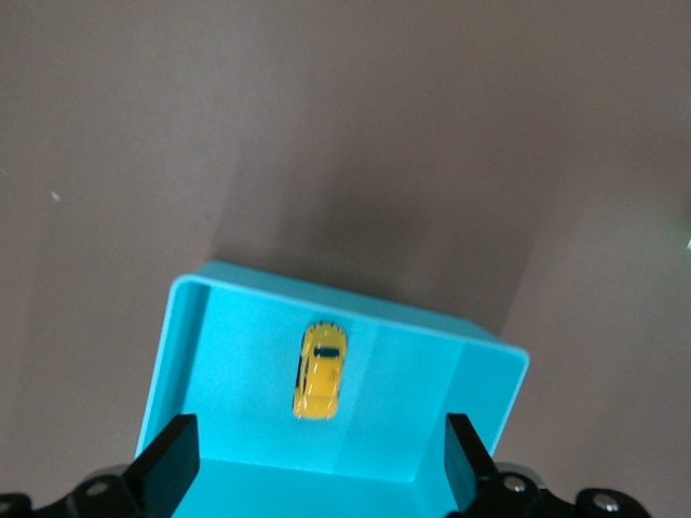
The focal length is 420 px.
Query: How wide do my fingers need to spread to hold the car? Reply in plain English.
Result: The physical width of the car comes out to 4 cm.
Query: The car located at (320,370) to the bin located at (487,379), how far? Reply in plain English.
Result: A string stretched from the car to the bin would measure 17 cm.
Query: How long is the car physically? Reply in plain English.
Result: The object referred to as the car is roughly 10 cm long.
